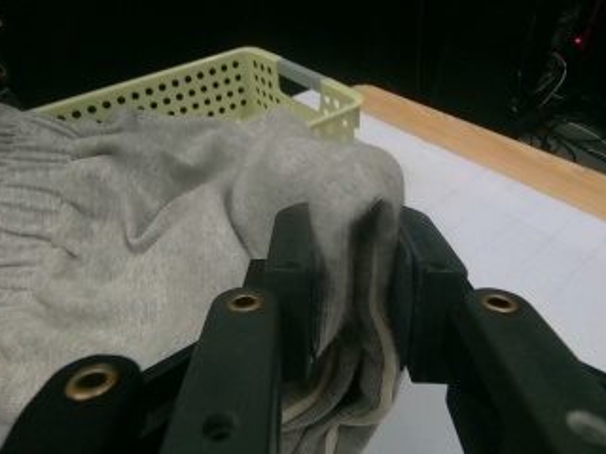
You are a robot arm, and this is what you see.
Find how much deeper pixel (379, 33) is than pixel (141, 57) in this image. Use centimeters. 47.1
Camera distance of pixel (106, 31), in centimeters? 75.0
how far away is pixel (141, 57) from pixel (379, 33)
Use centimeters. 78.4
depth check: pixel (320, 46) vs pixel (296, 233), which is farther pixel (320, 46)
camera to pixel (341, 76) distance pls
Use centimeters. 130.9
